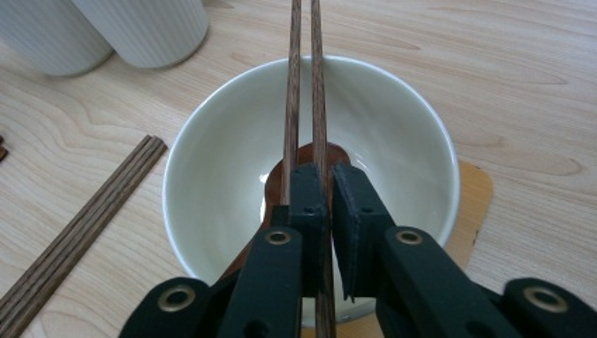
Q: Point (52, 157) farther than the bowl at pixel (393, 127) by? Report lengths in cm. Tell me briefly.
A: 8.7 centimeters.
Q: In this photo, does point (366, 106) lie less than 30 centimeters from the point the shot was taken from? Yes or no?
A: yes
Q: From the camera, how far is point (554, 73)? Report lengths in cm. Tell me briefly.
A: The camera is 20.7 centimeters from point (554, 73).
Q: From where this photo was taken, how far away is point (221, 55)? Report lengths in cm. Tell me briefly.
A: It's 26.3 centimeters away.
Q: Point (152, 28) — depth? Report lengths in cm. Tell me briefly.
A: Roughly 23.0 centimeters.
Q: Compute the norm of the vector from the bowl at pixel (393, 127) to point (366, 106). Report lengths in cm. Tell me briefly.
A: Best guess: 1.8 centimeters.
